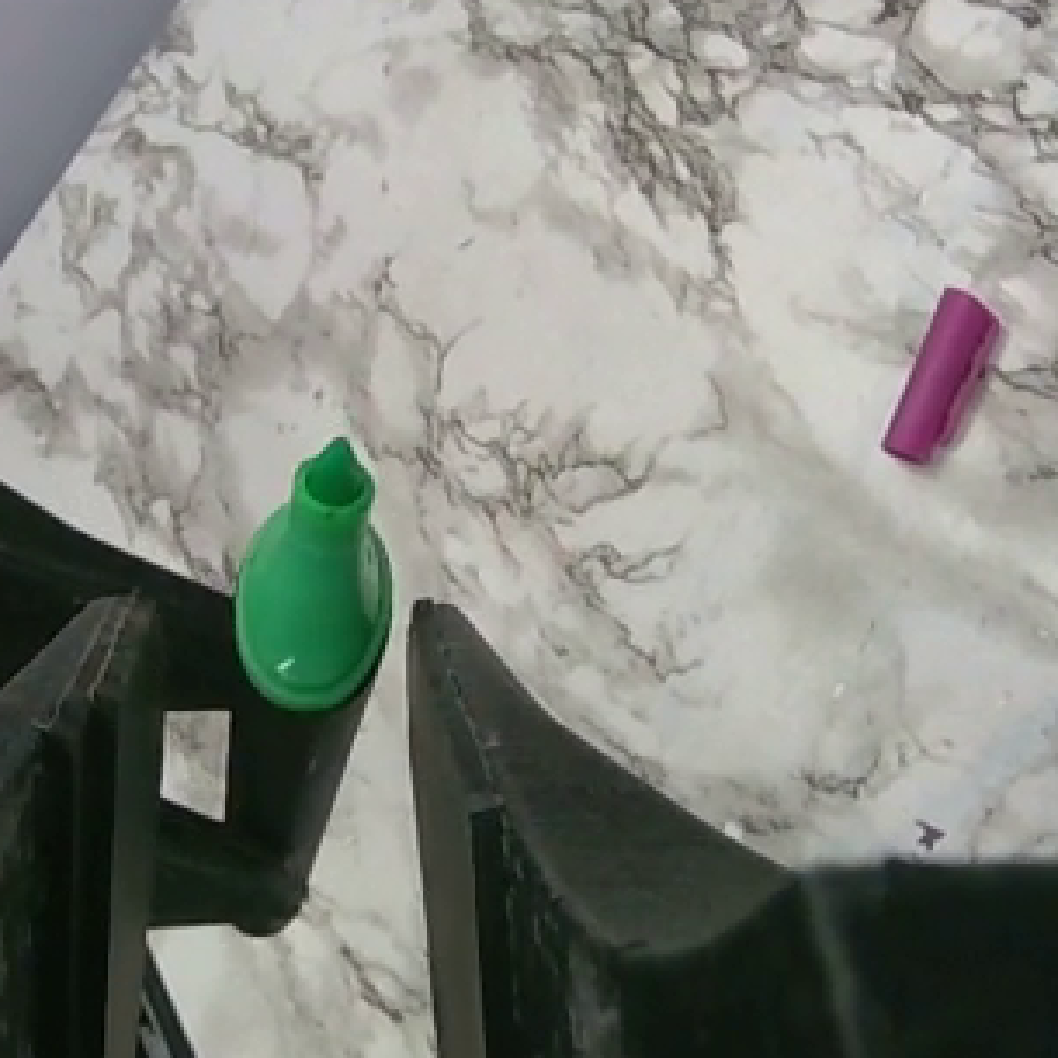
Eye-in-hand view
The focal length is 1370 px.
Q: If a horizontal line sweeps down the photo from its top edge, which would it touch first, the green cap seen at <317, 570> or the magenta cap seen at <966, 327>?
A) the green cap
B) the magenta cap
A: B
Q: If someone said the magenta cap seen at <966, 327> is to the right of the green cap seen at <317, 570> in this photo, would they be right?
A) yes
B) no
A: A
Q: In a camera frame with z pointing forward, is the z-offset from the green cap seen at <317, 570> to the magenta cap seen at <966, 327> positive or negative?
A) negative
B) positive
A: B
Q: Scanning sideways across the image, starting from which edge, left or right, would the green cap seen at <317, 570> turn up sooner?
A) right
B) left
A: B
